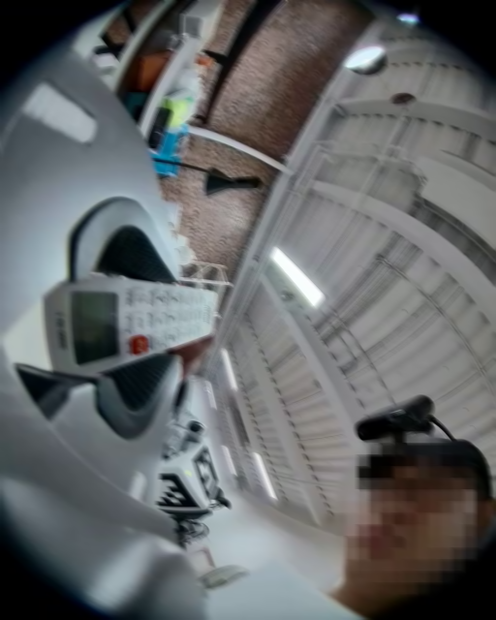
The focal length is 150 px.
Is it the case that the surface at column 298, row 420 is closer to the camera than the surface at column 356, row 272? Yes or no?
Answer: No.
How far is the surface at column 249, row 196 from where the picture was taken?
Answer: It's 211 centimeters away.
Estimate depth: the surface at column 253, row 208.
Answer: I'd say 231 centimeters.
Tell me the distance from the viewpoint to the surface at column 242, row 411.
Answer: Approximately 386 centimeters.
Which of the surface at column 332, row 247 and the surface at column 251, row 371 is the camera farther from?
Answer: The farther one is the surface at column 251, row 371.
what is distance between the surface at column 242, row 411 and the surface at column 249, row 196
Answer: It comes to 518 centimeters.
